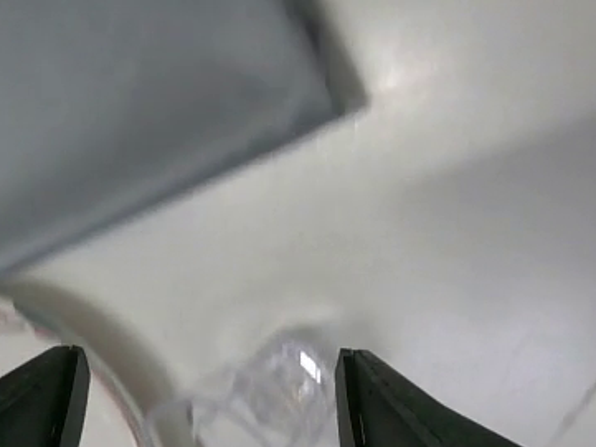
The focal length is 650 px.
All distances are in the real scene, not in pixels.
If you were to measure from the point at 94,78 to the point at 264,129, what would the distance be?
8.6 cm

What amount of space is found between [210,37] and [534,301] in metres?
0.155

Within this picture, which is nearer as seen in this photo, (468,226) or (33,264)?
(468,226)

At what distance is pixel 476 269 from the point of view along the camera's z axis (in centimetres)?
24.4

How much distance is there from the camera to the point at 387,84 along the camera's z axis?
239mm

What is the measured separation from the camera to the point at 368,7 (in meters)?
0.234

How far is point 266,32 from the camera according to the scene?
0.242 m

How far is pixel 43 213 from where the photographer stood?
1.038 feet

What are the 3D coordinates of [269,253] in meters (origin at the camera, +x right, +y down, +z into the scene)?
(-0.012, 0.013, 0.277)

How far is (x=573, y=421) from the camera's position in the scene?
0.804ft

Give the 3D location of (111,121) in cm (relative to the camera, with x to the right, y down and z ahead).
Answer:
(-8.3, -4.5, 28.4)

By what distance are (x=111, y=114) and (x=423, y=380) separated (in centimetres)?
17.5

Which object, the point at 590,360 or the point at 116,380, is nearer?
the point at 590,360

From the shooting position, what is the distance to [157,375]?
0.325m

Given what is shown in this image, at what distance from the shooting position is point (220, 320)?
0.298m

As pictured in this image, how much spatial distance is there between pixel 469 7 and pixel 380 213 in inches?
3.03

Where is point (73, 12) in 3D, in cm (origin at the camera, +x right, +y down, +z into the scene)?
(-9.7, -9.1, 27.8)

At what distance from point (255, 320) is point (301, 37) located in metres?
0.124

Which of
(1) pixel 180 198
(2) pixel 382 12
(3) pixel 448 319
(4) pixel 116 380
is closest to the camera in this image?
(2) pixel 382 12

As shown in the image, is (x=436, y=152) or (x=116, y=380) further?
(x=116, y=380)

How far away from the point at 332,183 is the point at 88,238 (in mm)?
132

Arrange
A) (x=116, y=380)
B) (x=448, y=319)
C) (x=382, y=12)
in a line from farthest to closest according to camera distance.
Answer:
1. (x=116, y=380)
2. (x=448, y=319)
3. (x=382, y=12)

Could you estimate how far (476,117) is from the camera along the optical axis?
23.1 centimetres
